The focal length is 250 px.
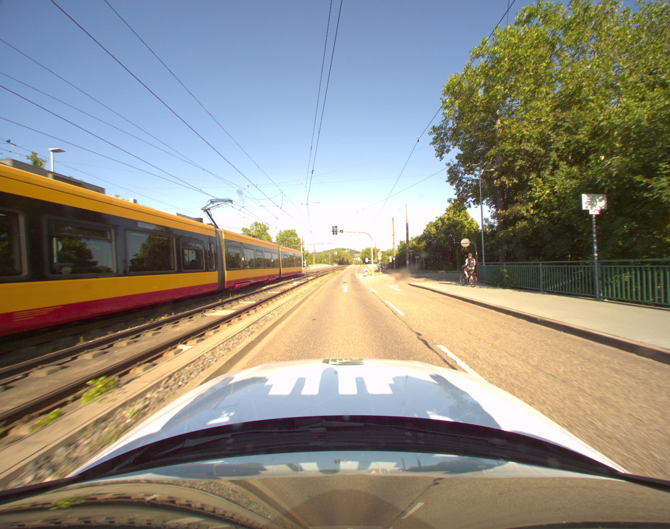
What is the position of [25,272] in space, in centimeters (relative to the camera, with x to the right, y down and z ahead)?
(-604, 19, 483)

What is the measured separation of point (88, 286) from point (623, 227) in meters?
15.0

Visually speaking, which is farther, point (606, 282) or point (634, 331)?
point (606, 282)

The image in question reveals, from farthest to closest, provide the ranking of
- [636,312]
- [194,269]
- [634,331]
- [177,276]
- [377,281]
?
1. [377,281]
2. [194,269]
3. [177,276]
4. [636,312]
5. [634,331]

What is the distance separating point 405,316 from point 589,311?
4.69 meters

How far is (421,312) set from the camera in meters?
7.68

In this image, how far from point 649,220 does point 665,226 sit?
69.5 inches

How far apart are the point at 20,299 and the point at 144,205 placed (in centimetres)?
494

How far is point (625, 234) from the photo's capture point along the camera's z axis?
8061 mm

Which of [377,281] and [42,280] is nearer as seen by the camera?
[42,280]

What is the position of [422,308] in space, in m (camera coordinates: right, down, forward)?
(2.81, 1.51, 8.50)

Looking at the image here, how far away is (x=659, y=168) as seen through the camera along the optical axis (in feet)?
25.0

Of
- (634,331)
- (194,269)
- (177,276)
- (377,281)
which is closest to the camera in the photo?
(634,331)

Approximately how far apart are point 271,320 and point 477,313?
19.3 ft

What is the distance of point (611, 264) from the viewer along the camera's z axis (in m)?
9.03

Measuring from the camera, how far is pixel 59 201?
5.31 m

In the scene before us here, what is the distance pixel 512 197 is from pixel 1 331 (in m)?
21.4

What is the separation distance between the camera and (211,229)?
37.5 ft

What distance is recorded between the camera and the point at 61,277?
524 cm

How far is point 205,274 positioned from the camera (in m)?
10.7

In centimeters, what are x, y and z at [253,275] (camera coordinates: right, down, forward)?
(-560, 82, 1637)

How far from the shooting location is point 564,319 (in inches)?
231

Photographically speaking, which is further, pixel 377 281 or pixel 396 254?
pixel 396 254
